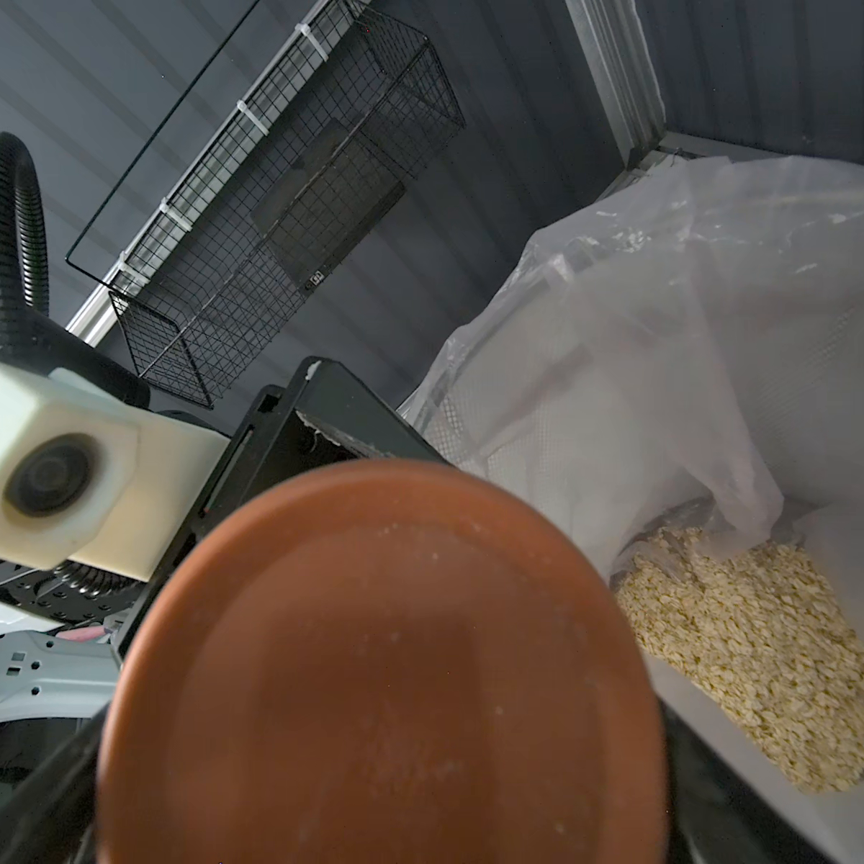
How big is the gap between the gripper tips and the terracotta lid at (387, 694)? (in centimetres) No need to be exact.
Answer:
About 3 centimetres.
